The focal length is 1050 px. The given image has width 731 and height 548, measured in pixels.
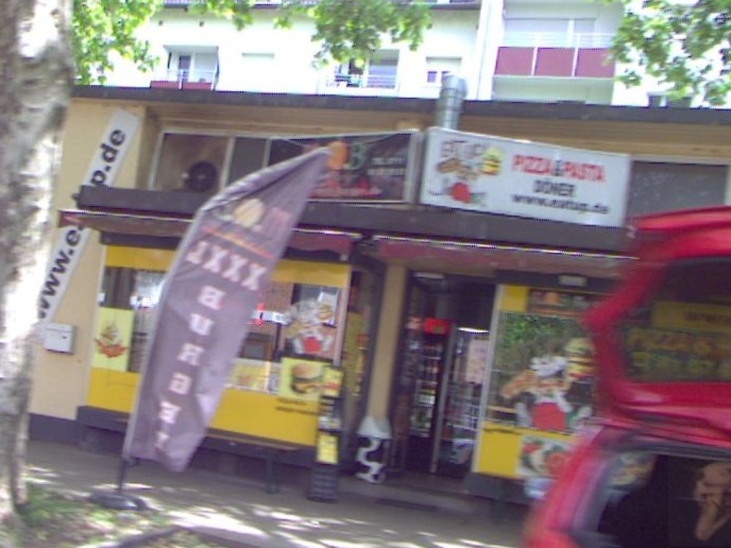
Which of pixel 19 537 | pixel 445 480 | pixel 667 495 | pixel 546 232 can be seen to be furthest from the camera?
pixel 445 480

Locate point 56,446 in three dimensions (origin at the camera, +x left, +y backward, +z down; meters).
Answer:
(3.81, -12.53, 2.05)

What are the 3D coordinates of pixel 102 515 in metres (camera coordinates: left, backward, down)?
(1.97, -7.65, 1.75)

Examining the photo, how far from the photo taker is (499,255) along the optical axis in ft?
33.3

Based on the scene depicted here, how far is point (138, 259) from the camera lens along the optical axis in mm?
12034

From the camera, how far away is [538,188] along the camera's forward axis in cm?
1100

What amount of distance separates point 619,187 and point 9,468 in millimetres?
6896

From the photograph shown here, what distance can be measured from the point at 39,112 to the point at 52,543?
2.79 metres

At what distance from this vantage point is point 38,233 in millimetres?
6853

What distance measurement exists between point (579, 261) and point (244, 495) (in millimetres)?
3788

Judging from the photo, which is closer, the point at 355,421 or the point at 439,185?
the point at 439,185

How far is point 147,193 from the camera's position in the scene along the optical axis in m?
12.9

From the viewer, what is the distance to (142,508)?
7949mm

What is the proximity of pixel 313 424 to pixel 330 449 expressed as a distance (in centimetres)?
49

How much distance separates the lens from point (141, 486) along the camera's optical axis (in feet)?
32.3

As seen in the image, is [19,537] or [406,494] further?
[406,494]

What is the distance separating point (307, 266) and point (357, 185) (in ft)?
3.11

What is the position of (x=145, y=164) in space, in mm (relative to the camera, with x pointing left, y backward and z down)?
(2739, -12978, -1337)

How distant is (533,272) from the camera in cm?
1002

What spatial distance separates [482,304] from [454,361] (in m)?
2.73

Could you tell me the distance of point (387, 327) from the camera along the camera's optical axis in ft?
39.5

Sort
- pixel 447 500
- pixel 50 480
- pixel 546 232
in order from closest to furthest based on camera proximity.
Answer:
pixel 50 480, pixel 546 232, pixel 447 500

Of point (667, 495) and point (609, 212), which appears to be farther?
point (609, 212)
